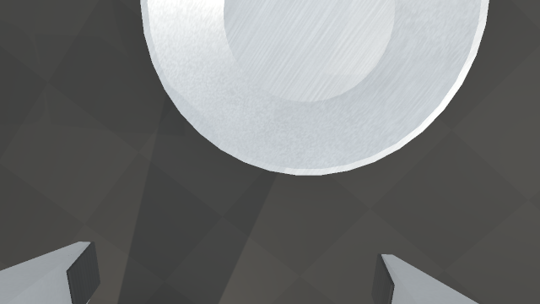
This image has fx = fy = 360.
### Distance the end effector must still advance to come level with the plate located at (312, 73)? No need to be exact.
The plate located at (312, 73): 9 cm.

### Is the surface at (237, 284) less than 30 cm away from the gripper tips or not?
yes

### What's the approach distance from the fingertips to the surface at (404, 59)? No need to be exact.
I'd say 8 cm.

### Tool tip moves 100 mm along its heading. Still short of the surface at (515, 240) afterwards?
no

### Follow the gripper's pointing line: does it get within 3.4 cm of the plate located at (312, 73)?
no

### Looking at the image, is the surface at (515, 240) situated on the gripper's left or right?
Looks like right.

